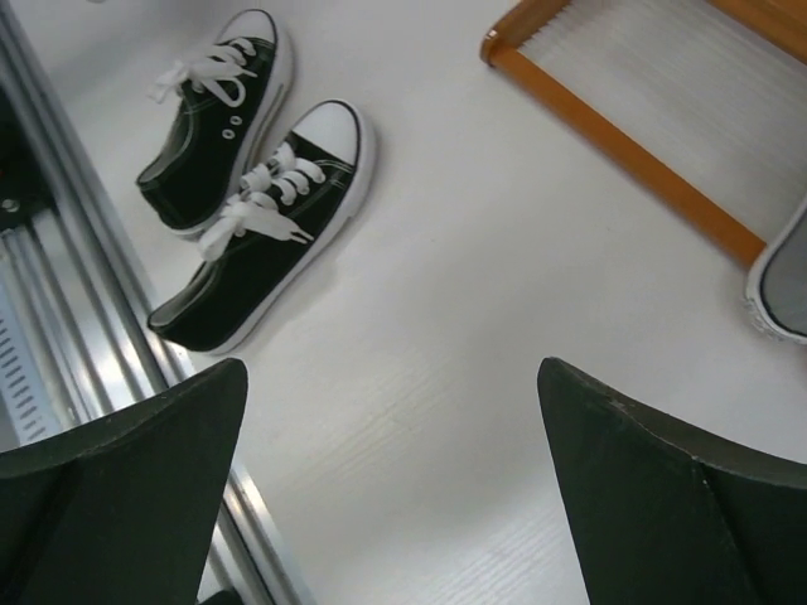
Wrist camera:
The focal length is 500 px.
- If the grey sneaker at (777, 277) is tapped gently on its left side as the camera sees it, so it shifts a bit, are the black sneaker at (231, 88) and the grey sneaker at (777, 277) further apart or closer together afterwards?
- Further apart.
- Should an alarm that triggers when the grey sneaker at (777, 277) is right of the gripper in the camera view stay silent?
- No.
- To push the black sneaker at (231, 88) off the farther of the photo's left and right edges, which side of it do I poke, right or left?
- Left.
